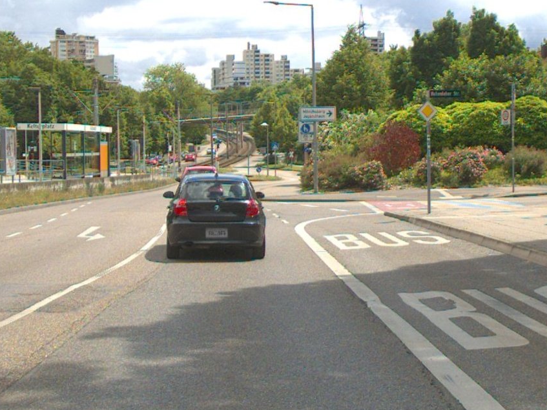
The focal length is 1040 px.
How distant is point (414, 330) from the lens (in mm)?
9982

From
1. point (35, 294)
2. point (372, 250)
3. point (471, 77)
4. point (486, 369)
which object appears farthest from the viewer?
point (471, 77)

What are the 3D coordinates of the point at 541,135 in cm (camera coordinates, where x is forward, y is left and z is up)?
(5555, -1429, 352)

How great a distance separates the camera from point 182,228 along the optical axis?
55.8 ft

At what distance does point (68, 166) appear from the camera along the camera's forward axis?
167ft

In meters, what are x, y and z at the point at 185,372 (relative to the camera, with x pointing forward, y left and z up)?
(8.07, 0.68, -1.23)

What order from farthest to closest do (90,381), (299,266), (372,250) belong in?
(372,250)
(299,266)
(90,381)

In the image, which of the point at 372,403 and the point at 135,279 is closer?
the point at 372,403

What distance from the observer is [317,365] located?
842 cm

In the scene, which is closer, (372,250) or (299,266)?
(299,266)

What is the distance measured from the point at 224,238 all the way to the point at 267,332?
7097 millimetres

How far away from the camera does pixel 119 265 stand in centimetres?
1637

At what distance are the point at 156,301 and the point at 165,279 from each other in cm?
253

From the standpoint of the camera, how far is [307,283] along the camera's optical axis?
45.8ft

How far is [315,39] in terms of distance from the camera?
46135 mm

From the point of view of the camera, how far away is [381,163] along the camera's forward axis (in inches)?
1804

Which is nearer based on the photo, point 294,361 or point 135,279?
point 294,361

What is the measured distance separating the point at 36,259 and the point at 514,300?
28.6 feet

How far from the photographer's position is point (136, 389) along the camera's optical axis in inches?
292

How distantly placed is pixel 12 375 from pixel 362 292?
5971mm

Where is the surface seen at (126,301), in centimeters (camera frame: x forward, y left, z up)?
(1206, 169, -106)

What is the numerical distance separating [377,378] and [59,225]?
20.2 metres

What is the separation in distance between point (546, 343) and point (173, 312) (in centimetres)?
405
